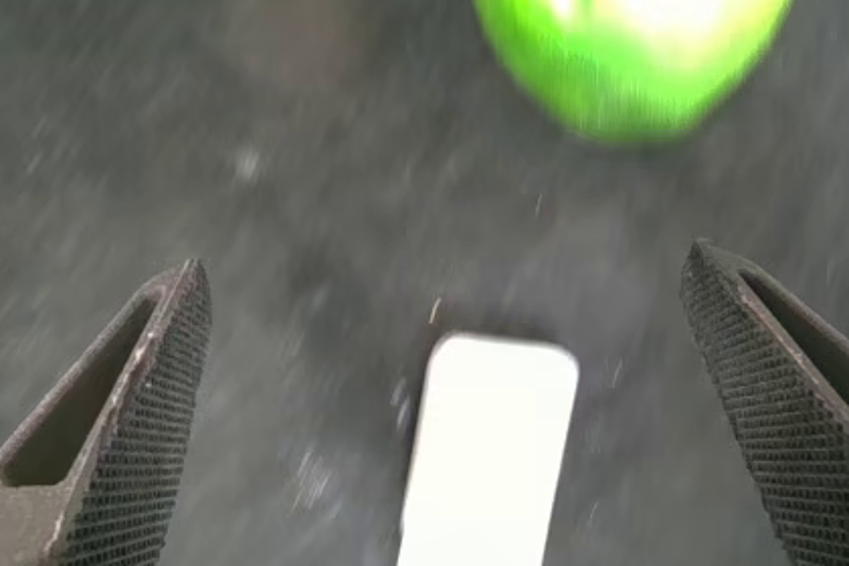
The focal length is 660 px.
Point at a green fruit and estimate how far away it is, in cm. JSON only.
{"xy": [629, 19], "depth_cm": 11.6}
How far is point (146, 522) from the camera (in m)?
0.092
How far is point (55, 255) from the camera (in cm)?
15.4
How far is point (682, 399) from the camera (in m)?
0.183
